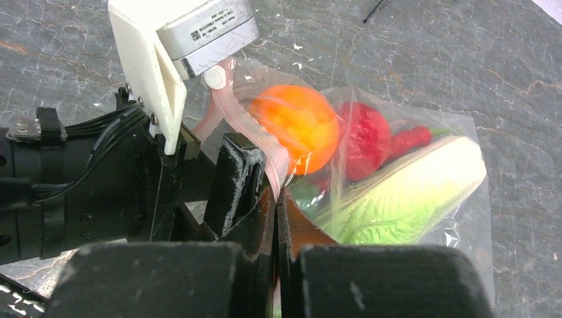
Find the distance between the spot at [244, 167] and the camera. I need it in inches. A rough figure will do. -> 5 inches
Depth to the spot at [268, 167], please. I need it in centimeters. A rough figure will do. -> 13 centimeters
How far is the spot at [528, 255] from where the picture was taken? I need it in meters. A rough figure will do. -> 0.38 meters
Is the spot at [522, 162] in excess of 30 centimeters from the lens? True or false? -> True
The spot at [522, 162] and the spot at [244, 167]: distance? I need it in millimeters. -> 465 millimeters
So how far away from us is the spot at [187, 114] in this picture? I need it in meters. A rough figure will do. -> 0.30 meters
